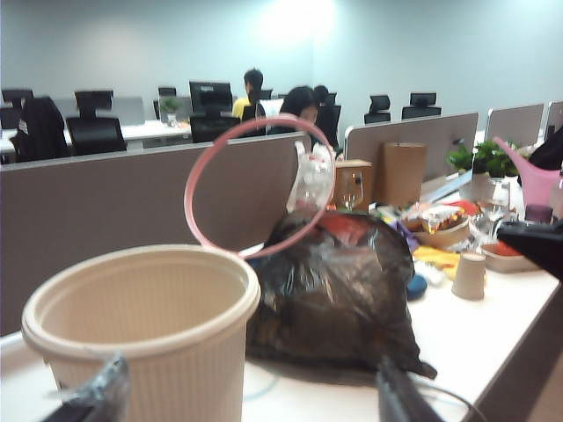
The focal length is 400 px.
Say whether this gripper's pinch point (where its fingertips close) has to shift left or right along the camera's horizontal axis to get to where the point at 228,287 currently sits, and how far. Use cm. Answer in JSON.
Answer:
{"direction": "left", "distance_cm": 7.3}

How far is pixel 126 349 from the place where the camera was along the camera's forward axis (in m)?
0.358

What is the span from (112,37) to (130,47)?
0.799ft

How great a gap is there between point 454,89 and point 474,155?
3688 millimetres

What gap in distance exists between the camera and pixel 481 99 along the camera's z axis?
4.639 m

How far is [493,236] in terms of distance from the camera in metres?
1.210

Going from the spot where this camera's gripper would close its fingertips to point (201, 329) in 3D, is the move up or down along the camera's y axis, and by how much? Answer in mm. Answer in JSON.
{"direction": "down", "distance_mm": 75}

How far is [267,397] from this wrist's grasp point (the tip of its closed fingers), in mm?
613

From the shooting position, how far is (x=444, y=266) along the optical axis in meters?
1.048

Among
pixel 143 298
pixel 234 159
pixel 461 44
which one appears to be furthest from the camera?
pixel 461 44

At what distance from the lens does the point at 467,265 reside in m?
0.931

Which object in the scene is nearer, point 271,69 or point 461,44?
point 461,44

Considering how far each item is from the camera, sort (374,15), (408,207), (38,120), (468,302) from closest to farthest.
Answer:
(468,302)
(408,207)
(38,120)
(374,15)

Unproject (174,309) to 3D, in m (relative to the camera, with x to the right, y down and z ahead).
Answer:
(-0.166, 0.141, 0.582)

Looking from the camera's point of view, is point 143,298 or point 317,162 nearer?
point 143,298

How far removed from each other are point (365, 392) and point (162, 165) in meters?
0.630

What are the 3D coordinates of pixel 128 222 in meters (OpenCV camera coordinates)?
(-0.355, 0.024, 0.888)

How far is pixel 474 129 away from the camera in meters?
2.203

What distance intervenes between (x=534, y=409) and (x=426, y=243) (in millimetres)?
923

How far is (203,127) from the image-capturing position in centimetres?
348.5

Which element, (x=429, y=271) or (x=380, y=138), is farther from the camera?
(x=380, y=138)

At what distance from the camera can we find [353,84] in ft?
18.590

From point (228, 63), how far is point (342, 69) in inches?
68.54

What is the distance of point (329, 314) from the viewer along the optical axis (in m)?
0.662

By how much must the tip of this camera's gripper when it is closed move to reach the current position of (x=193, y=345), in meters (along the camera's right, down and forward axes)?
(-0.081, 0.089, 0.284)

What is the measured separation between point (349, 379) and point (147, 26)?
5903 millimetres

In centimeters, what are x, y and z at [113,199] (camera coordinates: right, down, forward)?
(-37.2, -2.8, 84.8)
